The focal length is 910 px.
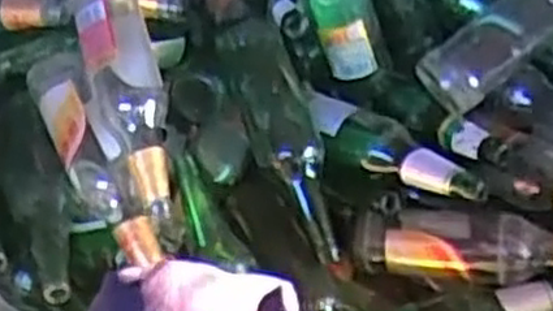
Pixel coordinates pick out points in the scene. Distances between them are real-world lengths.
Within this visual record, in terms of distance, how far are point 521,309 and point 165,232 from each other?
0.345 metres

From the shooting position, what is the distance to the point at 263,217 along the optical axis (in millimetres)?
1000

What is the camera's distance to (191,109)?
0.970 m

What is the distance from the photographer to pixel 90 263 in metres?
0.889

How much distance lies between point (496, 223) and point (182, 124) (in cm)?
33.7

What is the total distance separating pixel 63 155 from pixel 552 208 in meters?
0.483

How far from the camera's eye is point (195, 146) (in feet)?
3.316

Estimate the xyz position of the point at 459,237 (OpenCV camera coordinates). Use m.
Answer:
(0.179, 0.081, 0.947)

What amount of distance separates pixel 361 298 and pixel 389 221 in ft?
0.364

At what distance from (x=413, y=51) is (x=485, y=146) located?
130 mm

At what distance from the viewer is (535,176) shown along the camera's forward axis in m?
0.966

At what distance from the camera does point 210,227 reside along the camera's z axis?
946 mm

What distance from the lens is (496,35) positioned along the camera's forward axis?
0.992 metres

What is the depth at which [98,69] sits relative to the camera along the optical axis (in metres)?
0.856

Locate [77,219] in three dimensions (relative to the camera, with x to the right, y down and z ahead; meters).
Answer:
(-0.199, 0.064, 0.899)

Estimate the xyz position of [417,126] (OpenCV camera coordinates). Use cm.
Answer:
(14.8, -3.1, 101.2)

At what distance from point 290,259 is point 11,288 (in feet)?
1.017

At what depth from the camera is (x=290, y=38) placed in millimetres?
951
